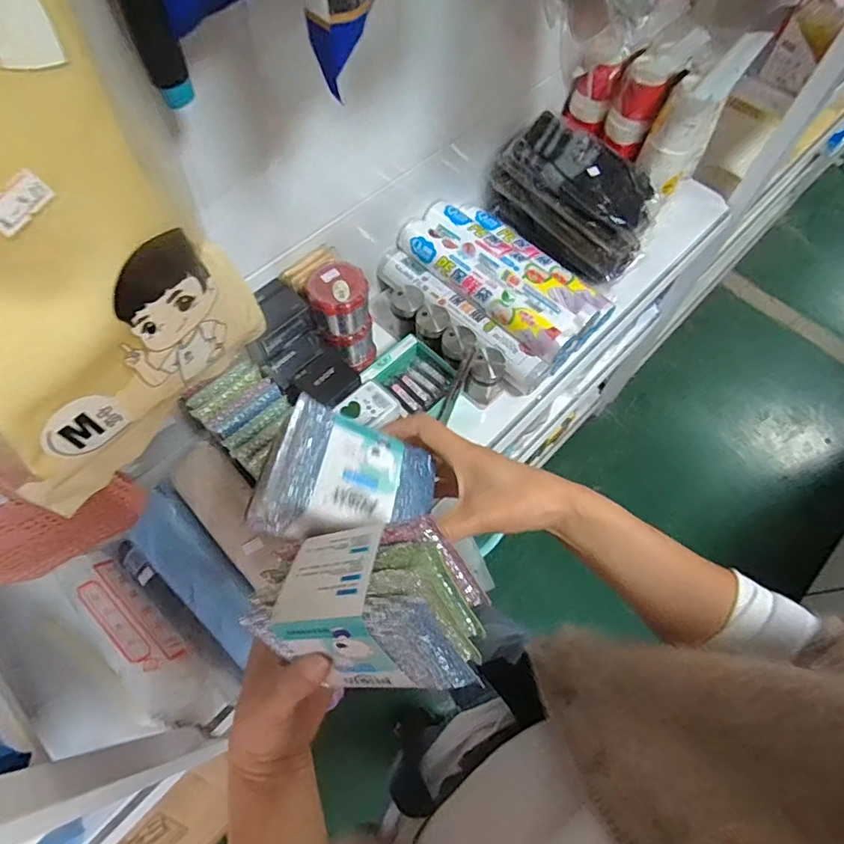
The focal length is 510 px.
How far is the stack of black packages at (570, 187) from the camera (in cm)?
79.1
